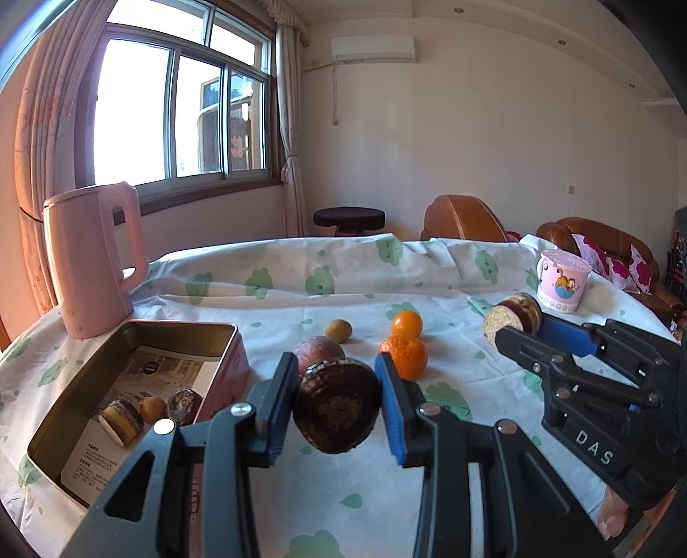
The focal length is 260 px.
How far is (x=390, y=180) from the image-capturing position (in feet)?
7.473

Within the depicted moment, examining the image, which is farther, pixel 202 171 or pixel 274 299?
pixel 202 171

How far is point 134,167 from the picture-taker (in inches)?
35.90

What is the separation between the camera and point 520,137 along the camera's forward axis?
5.805ft

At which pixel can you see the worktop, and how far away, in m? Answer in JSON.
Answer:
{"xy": [365, 472], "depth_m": 0.145}

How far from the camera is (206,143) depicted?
4.530ft

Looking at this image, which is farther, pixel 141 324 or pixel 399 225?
pixel 399 225

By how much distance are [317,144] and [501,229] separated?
1895 millimetres

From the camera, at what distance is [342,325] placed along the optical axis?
279mm

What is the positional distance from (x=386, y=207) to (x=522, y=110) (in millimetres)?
1872

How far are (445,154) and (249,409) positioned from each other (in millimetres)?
2610

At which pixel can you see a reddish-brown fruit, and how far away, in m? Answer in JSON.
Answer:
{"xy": [317, 348], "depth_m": 0.204}

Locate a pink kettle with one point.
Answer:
(92, 266)

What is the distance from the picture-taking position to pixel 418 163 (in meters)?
2.151

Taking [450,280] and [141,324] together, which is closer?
[141,324]

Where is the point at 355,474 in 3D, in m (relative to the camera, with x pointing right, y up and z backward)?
(0.013, -0.120, -0.143)

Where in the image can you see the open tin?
(77, 412)

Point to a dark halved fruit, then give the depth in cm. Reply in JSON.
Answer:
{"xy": [337, 409], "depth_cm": 9.5}

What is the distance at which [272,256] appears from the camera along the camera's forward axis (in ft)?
1.312

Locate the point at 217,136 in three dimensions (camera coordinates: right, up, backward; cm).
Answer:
(-82.9, 110.0, -145.7)

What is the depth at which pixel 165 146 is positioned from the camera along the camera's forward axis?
104.5 centimetres

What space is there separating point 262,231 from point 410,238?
1.388 metres

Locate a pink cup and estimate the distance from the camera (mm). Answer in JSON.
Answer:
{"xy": [560, 279], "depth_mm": 302}
